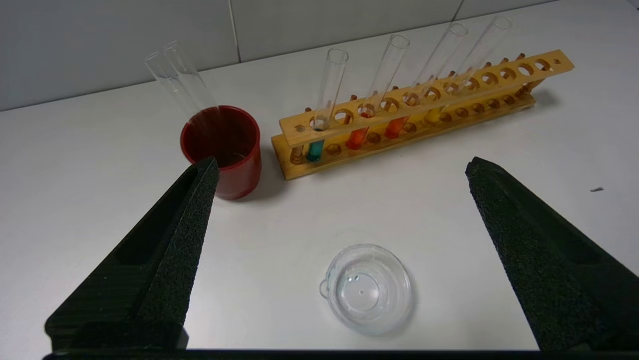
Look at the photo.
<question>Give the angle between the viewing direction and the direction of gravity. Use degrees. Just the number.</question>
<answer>27</answer>
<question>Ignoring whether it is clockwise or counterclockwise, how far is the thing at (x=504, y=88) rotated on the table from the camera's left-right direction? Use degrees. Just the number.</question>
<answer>22</answer>
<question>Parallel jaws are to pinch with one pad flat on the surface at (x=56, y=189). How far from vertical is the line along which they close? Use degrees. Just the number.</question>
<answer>0</answer>
